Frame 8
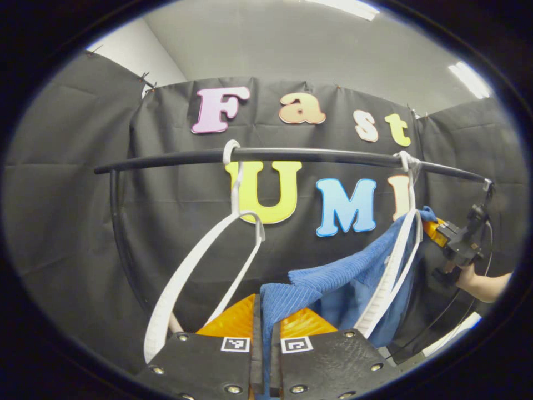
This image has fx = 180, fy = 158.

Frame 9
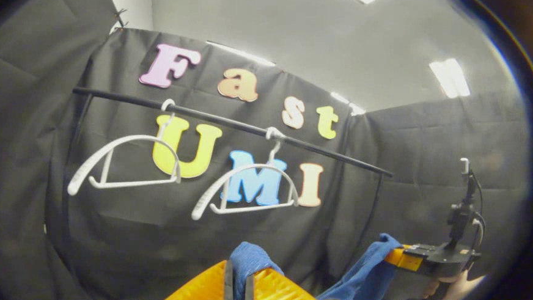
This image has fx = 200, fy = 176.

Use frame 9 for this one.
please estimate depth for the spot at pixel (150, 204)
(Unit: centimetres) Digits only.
69.7
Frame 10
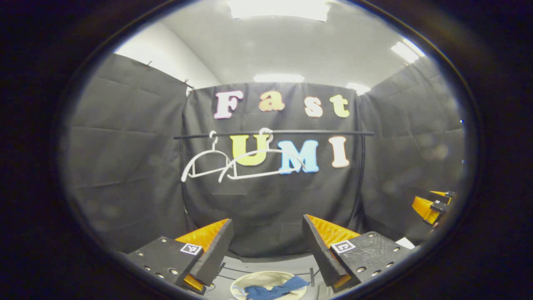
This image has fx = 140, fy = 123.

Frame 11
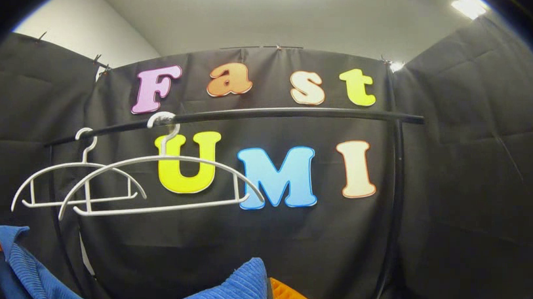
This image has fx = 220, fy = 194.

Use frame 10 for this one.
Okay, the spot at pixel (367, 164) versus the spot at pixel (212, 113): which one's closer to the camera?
spot at pixel (367, 164)
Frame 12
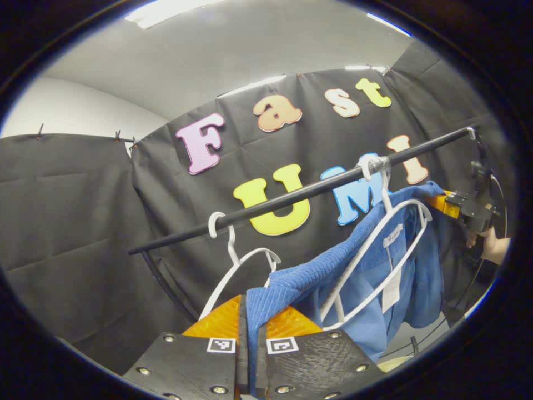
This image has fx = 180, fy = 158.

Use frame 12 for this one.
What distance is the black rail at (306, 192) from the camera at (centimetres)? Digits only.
24.8
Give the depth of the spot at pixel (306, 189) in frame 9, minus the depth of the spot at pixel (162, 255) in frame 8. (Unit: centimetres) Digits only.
35.9
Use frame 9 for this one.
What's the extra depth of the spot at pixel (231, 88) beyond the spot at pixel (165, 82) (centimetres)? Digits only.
17.5
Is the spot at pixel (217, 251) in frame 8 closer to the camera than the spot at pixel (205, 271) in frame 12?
Yes
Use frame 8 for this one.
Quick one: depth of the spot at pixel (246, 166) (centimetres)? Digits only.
77.9
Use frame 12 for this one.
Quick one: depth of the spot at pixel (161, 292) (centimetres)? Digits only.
67.2
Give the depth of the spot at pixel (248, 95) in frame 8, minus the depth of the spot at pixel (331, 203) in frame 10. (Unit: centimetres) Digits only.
-22.1
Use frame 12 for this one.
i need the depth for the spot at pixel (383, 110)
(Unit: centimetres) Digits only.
83.0
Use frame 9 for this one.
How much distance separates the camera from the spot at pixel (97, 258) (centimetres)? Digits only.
51.8
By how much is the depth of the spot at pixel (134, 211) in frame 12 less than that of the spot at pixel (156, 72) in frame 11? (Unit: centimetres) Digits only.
23.1
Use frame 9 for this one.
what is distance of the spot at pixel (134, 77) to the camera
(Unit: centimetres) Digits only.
81.4
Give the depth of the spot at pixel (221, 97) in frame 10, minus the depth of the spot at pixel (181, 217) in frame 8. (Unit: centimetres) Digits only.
43.1
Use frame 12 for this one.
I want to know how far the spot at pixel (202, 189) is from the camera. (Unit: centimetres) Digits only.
87.4
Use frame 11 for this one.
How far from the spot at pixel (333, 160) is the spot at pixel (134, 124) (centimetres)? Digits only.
80.1
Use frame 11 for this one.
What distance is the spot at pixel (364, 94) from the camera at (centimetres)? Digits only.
102.2
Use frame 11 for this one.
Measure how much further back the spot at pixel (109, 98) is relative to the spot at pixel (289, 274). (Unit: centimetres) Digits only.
23.0
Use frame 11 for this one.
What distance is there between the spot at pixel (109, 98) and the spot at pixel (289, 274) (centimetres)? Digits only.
146.1
